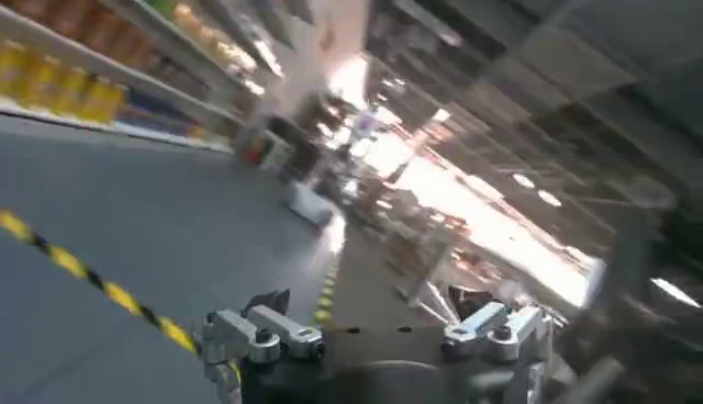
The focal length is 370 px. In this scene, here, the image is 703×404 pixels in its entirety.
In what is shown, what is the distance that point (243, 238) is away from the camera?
211.4cm

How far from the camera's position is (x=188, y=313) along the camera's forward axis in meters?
1.152

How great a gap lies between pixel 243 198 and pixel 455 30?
3.708 metres

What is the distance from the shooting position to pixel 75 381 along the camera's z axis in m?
0.720

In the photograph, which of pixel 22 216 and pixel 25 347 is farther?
pixel 22 216

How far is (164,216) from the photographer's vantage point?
169.5cm

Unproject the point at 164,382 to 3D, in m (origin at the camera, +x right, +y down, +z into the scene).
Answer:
(-0.453, 0.409, 0.851)

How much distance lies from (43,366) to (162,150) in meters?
2.242

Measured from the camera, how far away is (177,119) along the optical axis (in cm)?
268.5

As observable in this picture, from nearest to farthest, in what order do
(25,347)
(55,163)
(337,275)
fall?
(25,347) < (55,163) < (337,275)

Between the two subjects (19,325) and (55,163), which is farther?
(55,163)

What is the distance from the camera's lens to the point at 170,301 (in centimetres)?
114.7

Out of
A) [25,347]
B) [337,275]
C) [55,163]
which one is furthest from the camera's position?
[337,275]

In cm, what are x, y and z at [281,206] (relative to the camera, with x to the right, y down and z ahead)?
(-74.8, -2.3, 367.3)

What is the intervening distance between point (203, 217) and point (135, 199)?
0.404 m

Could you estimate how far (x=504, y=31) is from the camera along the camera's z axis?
412.4 centimetres

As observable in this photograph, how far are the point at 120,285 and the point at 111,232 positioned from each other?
0.320 meters

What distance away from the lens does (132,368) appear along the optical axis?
831mm

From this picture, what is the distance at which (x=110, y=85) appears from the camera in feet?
5.828

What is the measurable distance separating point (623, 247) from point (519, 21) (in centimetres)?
400.9

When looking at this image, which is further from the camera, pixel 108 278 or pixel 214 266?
pixel 214 266

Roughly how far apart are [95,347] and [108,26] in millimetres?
1452

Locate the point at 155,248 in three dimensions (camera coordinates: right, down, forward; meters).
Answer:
(-0.767, 0.151, 1.383)
